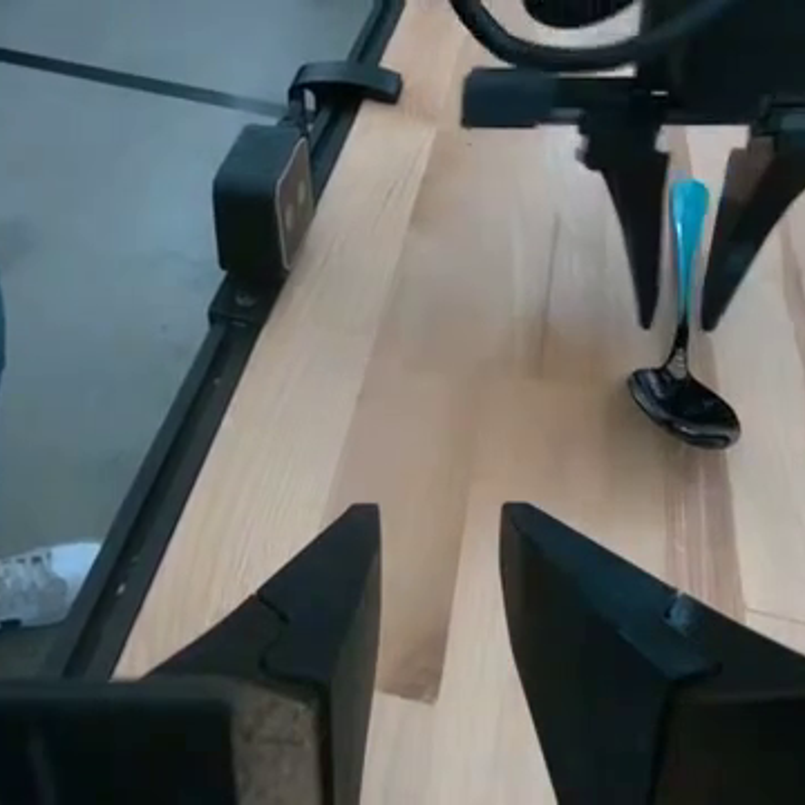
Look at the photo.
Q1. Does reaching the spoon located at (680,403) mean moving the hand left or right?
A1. right

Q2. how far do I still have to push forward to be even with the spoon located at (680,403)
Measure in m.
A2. 0.156

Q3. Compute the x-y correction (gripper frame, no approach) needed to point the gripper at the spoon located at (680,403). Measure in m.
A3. right by 0.105, then down by 0.038

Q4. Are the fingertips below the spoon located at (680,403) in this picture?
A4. yes

